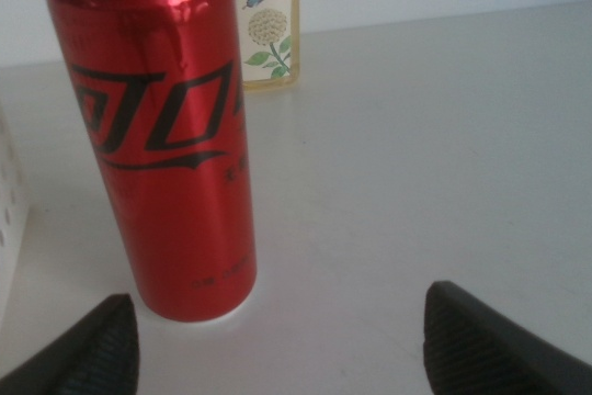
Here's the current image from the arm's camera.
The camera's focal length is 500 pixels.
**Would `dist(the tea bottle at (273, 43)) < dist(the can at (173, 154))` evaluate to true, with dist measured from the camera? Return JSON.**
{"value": "no"}

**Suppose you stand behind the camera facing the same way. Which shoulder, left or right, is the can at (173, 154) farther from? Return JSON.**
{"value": "right"}

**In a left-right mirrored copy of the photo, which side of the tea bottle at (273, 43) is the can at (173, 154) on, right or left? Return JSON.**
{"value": "right"}

